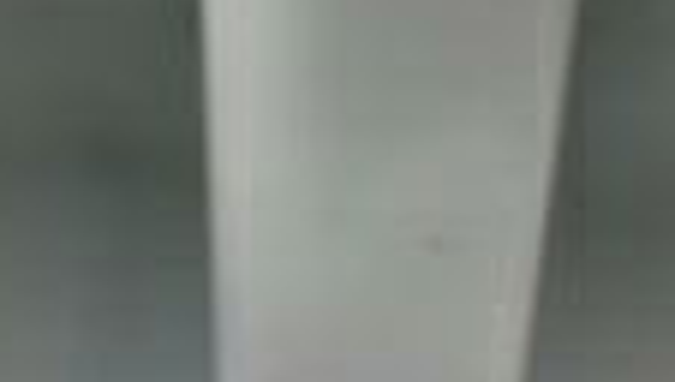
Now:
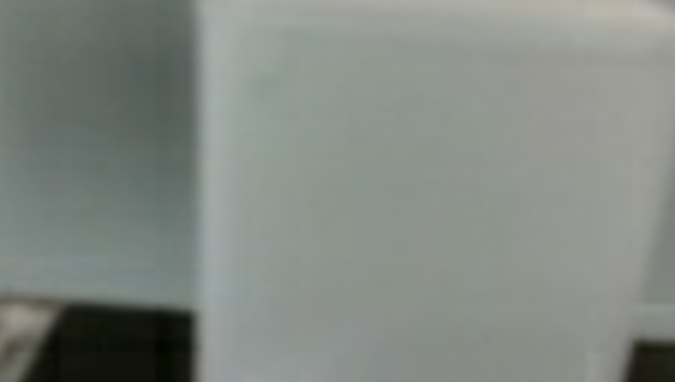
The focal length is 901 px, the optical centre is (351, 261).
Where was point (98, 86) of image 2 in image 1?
[17, 234]
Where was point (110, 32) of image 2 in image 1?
[30, 171]
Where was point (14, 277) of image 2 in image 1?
out of view
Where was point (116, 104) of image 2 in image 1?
[40, 255]
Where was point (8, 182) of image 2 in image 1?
out of view
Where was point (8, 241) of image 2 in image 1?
out of view
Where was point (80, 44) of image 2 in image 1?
out of view
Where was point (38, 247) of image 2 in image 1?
out of view
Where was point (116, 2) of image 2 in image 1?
[36, 136]
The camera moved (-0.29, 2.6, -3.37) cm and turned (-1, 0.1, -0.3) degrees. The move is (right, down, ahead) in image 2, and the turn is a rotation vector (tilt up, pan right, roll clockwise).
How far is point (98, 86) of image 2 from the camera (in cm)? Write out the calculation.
Same point in image 1: (17, 234)
Lens distortion: small
Corrected for the turn = (17, 234) rotated by (1, -0.1, 0.3) degrees = (15, 216)
Shift in y = 216 − 86 = 130 px
Pixels from centre = 216 − 261 = -45 px
Depth = (focal length × move down − pixels from centre × move ahead) ÷ shift = (901 × 2.6 − (-45) × (-3.37)) ÷ 130 = (2342.6 − 151.65) ÷ 130 = 2190.95 ÷ 130 = 16.9 cm
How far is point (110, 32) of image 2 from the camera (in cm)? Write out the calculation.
Same point in image 1: (30, 171)
Lens distortion: small
Corrected for the turn = (30, 171) rotated by (1, -0.1, 0.3) degrees = (28, 153)
Shift in y = 153 − 32 = 121 px
Pixels from centre = 153 − 261 = -108 px
Depth = (focal length × move down − pixels from centre × move ahead) ÷ shift = (901 × 2.6 − (-108) × (-3.37)) ÷ 121 = (2342.6 − 363.96) ÷ 121 = 1978.64 ÷ 121 = 16.4 cm
